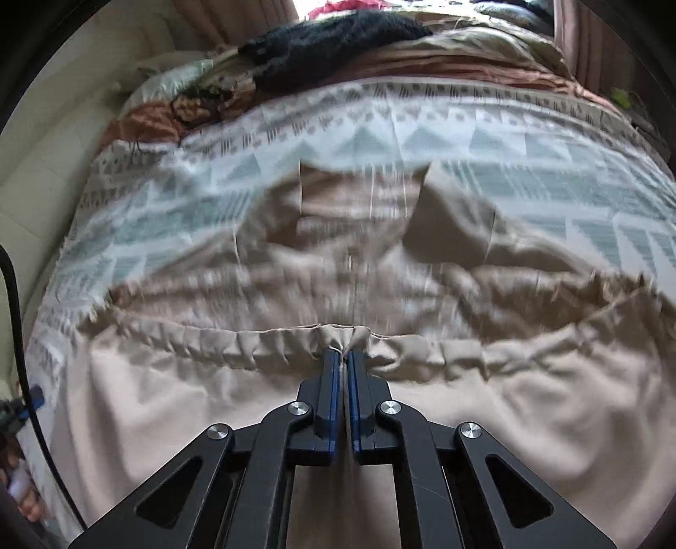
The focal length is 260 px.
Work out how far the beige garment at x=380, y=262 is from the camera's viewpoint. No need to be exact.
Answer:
0.17 m
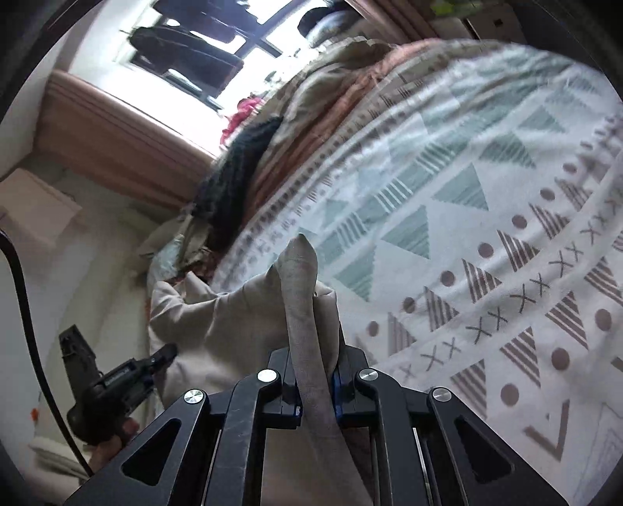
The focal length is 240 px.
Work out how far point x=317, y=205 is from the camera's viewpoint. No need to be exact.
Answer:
0.45 m
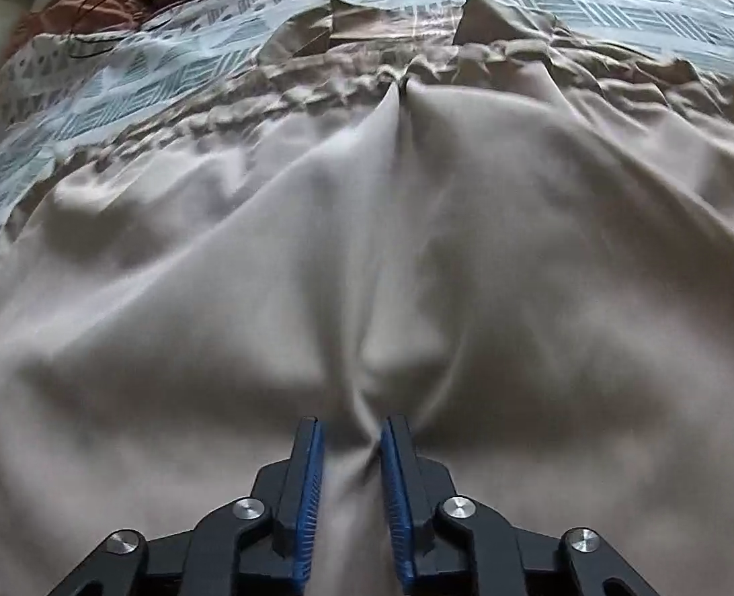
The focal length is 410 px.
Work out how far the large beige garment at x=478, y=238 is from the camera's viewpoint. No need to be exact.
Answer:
0.12 m
